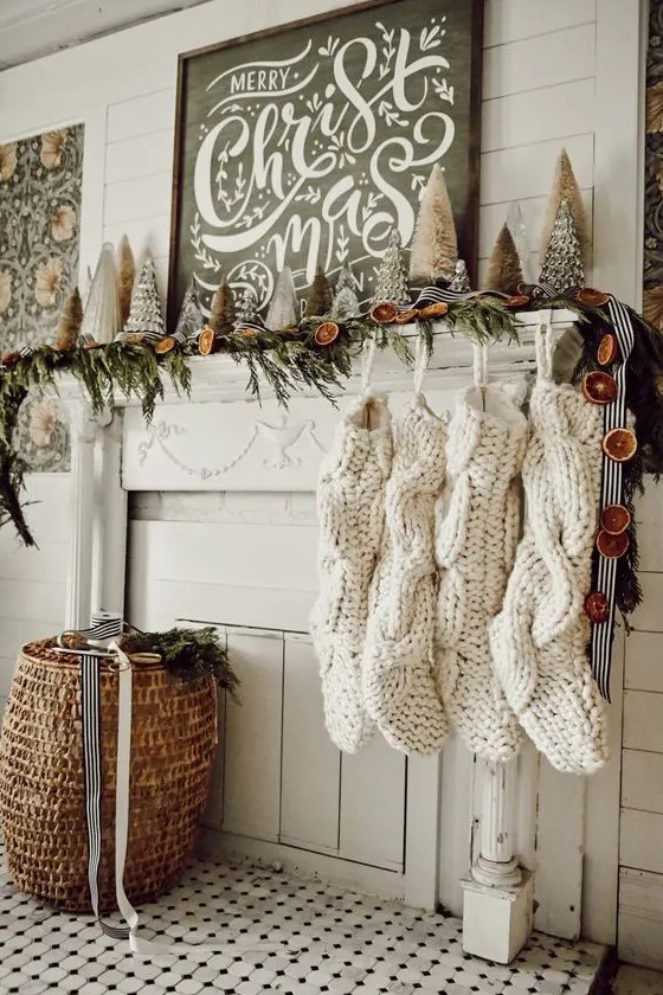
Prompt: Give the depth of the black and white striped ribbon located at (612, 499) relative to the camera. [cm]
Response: Its depth is about 171.8 cm.

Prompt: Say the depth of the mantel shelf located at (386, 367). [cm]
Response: Depth: 208.7 cm.

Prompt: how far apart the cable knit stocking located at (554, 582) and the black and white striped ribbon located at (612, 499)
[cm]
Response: roughly 14.1 cm

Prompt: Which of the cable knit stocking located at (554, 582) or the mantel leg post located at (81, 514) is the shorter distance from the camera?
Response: That's the cable knit stocking.

